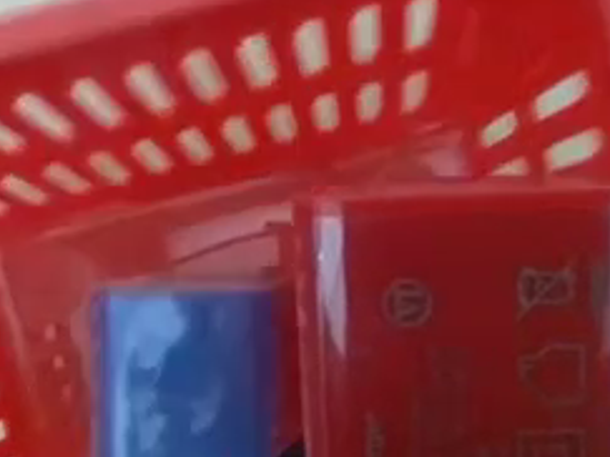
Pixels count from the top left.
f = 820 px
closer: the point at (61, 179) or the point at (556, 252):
The point at (556, 252)
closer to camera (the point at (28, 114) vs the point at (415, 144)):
The point at (28, 114)
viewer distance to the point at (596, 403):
6.5 centimetres
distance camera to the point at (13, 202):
13.3 centimetres
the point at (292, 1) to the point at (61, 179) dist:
5.4 centimetres
